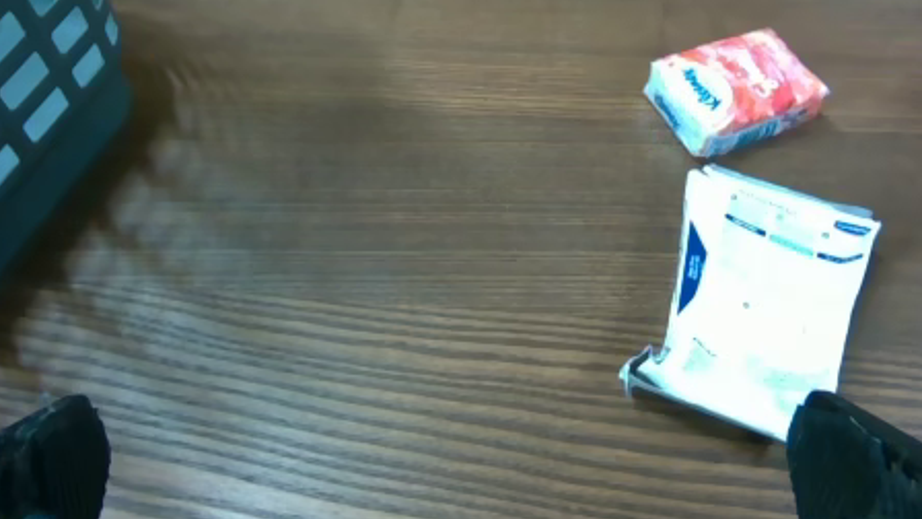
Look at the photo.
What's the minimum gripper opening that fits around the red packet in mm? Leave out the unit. 72
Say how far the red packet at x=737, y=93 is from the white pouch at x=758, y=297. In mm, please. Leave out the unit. 107
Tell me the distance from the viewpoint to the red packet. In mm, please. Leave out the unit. 325
